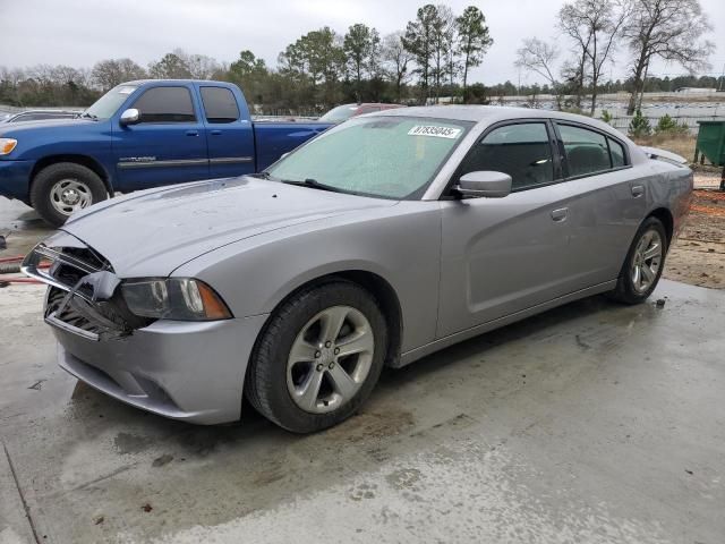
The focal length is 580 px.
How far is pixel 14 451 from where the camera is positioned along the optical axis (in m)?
2.57

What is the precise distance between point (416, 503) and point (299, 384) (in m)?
0.74

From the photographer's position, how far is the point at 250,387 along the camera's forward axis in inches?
99.4

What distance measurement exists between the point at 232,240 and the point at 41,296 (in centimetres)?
297

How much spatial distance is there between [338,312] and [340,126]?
74.1 inches

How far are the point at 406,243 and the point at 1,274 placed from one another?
419 cm

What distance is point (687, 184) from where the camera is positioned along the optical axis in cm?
490

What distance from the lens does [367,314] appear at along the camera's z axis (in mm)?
2805

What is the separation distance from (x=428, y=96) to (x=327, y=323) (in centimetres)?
6159

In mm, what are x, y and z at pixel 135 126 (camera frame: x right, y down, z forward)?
(-2836, -1817, 7273)

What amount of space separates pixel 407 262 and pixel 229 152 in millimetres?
5656

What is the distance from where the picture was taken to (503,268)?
340 cm

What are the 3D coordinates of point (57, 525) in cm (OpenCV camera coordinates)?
(-111, 92, 213)

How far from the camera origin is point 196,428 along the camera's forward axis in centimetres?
279

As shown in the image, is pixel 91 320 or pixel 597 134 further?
pixel 597 134

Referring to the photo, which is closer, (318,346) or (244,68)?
(318,346)

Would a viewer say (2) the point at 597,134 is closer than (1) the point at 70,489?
No

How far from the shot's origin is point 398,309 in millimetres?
2949

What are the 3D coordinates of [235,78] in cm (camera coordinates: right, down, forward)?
(-1429, -2165, 6531)

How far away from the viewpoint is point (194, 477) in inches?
95.1

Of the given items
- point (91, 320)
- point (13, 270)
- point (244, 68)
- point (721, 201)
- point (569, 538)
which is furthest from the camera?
point (244, 68)

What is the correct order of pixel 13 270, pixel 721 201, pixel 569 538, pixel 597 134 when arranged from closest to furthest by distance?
pixel 569 538
pixel 597 134
pixel 13 270
pixel 721 201

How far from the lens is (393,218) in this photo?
288cm
